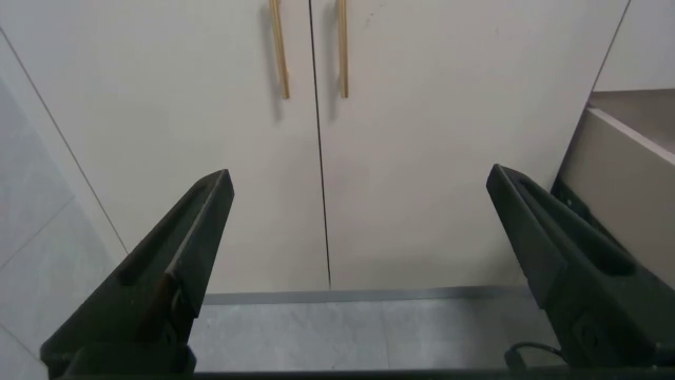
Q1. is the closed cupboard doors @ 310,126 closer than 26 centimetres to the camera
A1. no

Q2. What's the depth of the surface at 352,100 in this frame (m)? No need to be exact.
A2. 0.49 metres

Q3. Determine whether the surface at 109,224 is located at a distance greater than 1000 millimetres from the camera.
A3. no

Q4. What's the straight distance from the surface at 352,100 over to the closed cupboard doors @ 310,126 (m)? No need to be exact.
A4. 0.07 metres

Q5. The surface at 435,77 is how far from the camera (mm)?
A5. 475 millimetres

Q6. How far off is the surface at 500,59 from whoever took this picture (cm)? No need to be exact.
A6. 46 centimetres

